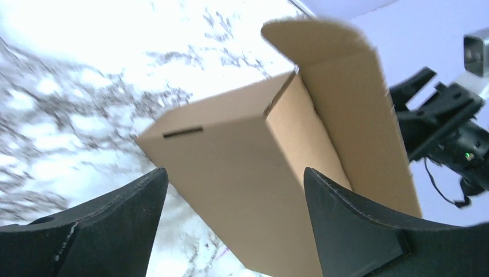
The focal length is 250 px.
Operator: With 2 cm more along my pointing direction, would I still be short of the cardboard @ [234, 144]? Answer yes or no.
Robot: yes
